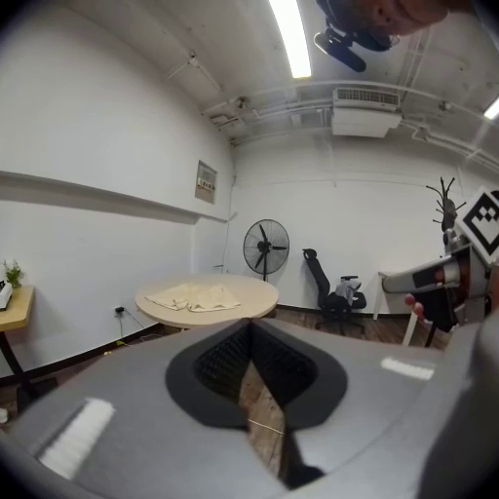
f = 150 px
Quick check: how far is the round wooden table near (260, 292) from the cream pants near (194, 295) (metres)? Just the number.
0.42
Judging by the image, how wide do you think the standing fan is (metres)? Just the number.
0.73
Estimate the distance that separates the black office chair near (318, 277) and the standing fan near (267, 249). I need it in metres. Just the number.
0.73
